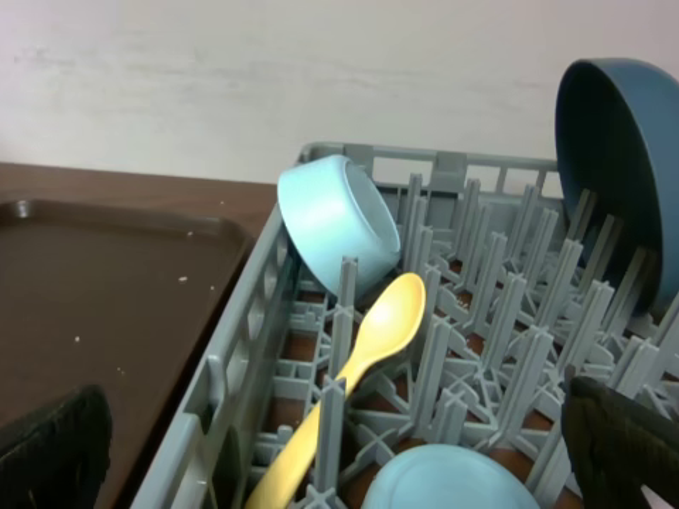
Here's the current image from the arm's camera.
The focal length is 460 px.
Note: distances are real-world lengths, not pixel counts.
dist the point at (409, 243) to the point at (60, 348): 12 inches.
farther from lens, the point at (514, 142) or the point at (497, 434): The point at (514, 142).
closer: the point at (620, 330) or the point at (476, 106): The point at (620, 330).
